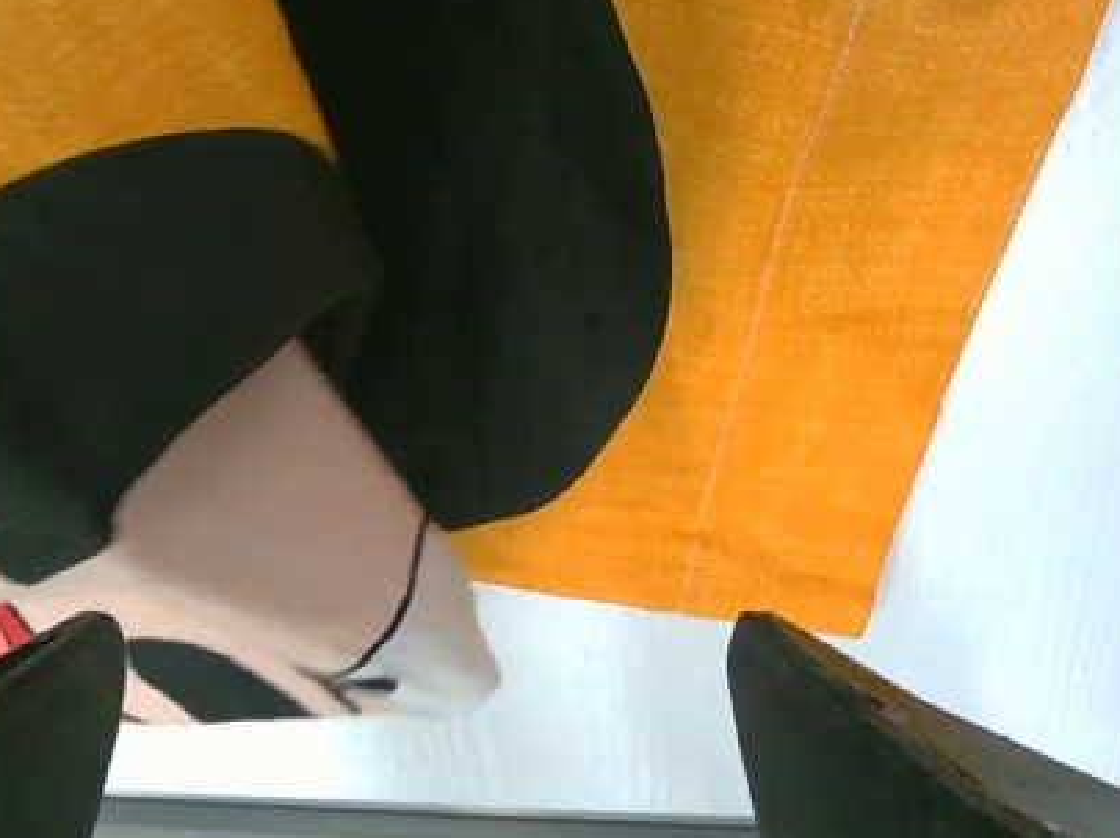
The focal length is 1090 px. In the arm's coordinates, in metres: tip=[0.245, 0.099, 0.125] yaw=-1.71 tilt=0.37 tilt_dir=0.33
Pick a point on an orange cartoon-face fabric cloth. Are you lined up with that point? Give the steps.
Orange cartoon-face fabric cloth: at (233, 225)
Spot straight below the gripper: (511, 322)
Gap right in the image: about -0.035 m
Gap up in the image: about 0.043 m
Image right, in the arm's axes = (cos(yaw), sin(yaw)) = (cos(-1.71), sin(-1.71)) = (-0.139, -0.990)
Image up, in the arm's axes = (-sin(yaw), cos(yaw)) = (0.990, -0.139)
Move = gap right * image right + gap up * image up = -0.035 * (-0.139, -0.990) + 0.043 * (0.990, -0.139) = (0.047, 0.029) m
Goal = tip + move = (0.245, 0.099) + (0.047, 0.029) = (0.292, 0.128) m
Length of the move = sqrt(0.047^2 + 0.029^2) = 0.055 m
Lined up (within 0.02 m)? 0.055 >= 0.02, so no
